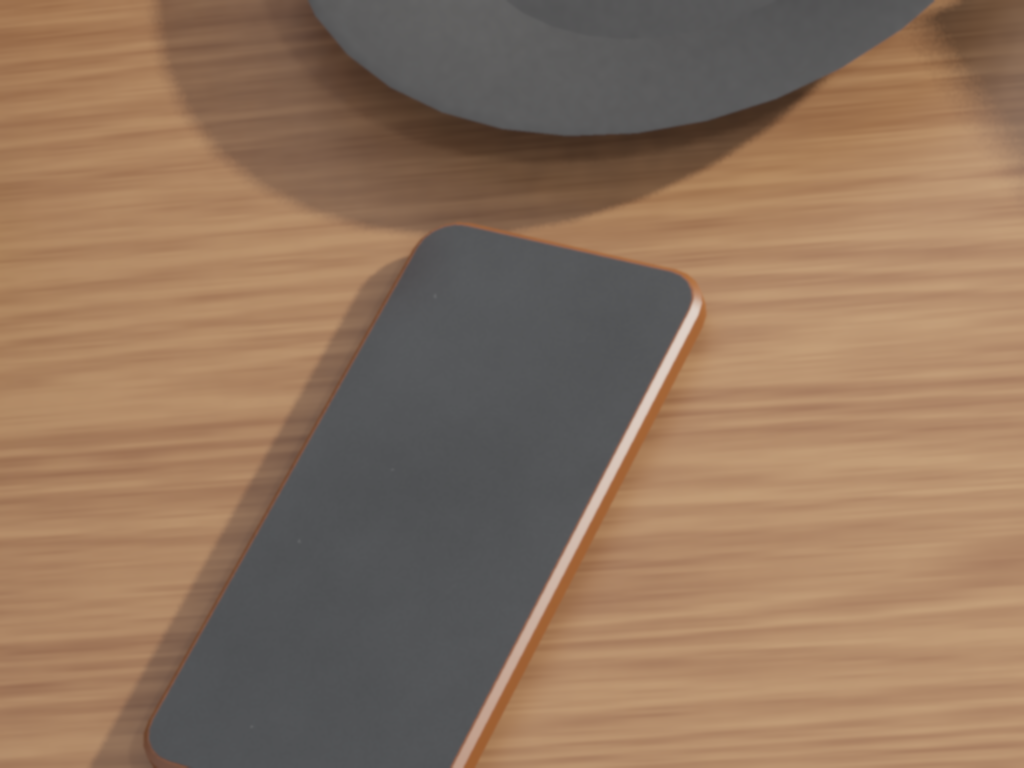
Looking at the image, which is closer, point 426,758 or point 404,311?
point 426,758

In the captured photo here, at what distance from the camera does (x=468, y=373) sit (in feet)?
3.425

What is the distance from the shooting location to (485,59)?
1096 millimetres

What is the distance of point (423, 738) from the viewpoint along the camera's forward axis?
3.234ft

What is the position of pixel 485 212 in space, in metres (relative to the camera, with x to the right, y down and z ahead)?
(-0.006, -0.042, 1.083)

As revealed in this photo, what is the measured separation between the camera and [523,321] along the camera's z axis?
1.049m

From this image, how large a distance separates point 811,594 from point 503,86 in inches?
6.57

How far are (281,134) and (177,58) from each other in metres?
0.043

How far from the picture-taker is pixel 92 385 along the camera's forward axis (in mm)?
1083

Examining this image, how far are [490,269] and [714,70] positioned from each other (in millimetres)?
74

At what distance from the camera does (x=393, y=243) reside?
1.085 meters

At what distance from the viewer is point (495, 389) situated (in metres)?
1.039

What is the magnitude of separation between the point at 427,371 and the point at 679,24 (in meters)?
0.117

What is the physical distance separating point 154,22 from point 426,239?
0.122 meters

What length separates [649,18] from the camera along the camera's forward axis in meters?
1.101

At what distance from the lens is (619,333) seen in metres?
1.039

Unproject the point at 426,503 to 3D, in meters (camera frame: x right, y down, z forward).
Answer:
(-0.020, 0.028, 1.024)

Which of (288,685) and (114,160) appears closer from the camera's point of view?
(288,685)

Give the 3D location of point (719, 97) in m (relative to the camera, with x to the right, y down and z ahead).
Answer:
(0.050, -0.068, 1.062)

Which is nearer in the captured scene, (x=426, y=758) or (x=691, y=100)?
(x=426, y=758)

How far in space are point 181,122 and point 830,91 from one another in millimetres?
169
